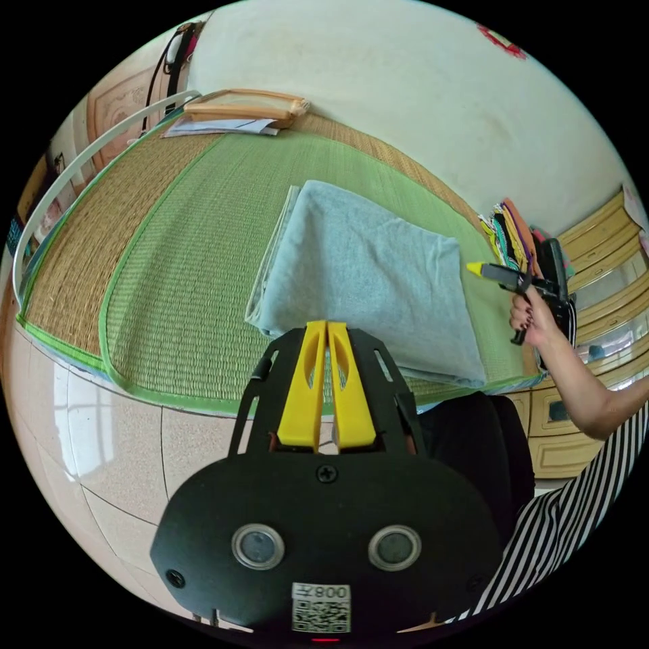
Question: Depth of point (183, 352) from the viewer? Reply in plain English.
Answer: Maybe 0.125 metres.

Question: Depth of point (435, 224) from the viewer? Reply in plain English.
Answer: Maybe 0.358 metres.

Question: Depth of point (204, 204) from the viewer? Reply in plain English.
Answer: Maybe 0.165 metres.

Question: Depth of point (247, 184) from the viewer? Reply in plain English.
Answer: Maybe 0.196 metres.

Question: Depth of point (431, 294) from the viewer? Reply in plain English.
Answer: Maybe 0.242 metres.

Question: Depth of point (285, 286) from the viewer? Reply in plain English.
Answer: Maybe 0.162 metres.

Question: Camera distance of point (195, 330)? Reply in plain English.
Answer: Depth: 0.134 metres.

